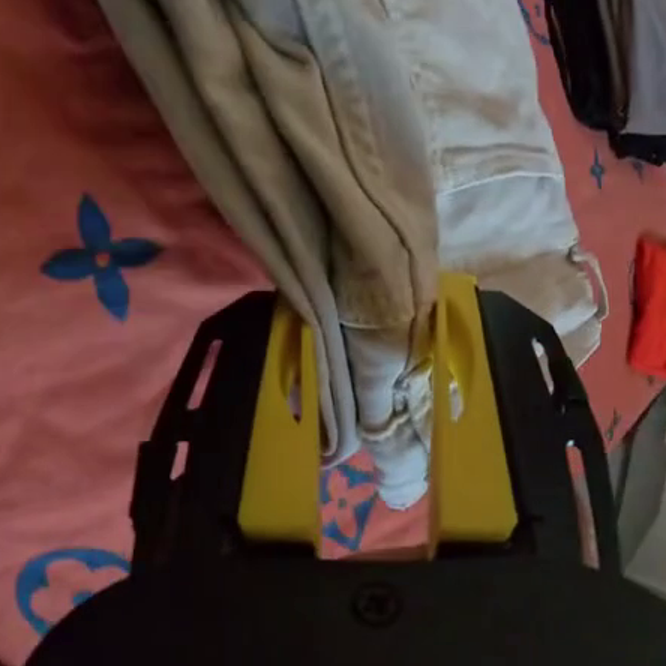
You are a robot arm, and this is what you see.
Operator: The surface at (42,171) or the surface at (165,591), which one's closer?
Robot: the surface at (165,591)
Operator: depth check: the surface at (635,474) vs the surface at (359,464), which is farther
Robot: the surface at (635,474)
Operator: For this photo, is the surface at (555,21) or the surface at (497,449) closer to the camera?
Robot: the surface at (497,449)
Operator: I want to know how far the surface at (554,108) is from the camera.
Robot: 33 centimeters
